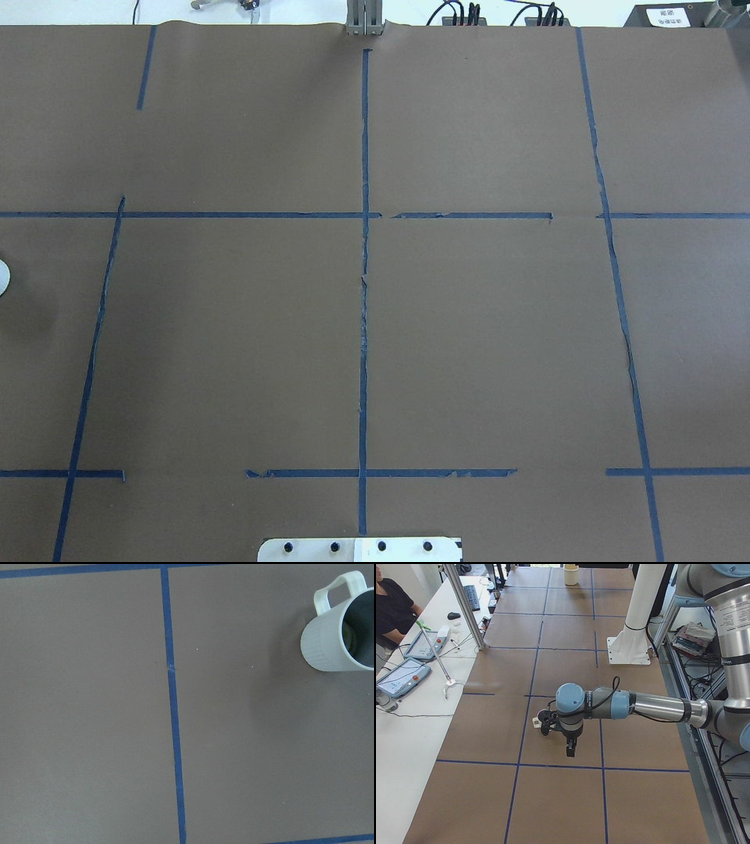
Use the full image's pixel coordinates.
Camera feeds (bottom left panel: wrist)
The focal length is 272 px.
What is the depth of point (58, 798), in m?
0.373
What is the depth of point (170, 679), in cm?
36.7
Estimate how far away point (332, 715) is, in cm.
37.6
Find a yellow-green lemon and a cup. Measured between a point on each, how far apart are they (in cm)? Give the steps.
Yellow-green lemon: pixel (349, 633), depth ≈ 36.7 cm
Cup: pixel (338, 630), depth ≈ 28.8 cm
Offset in the image plane ≈ 6.2 cm
Depth offset = 36.7 - 28.8 = 7.9 cm
Distance = √(offset in the image plane² + depth offset²) = √(6.2² + 7.9²) = 10.0 cm
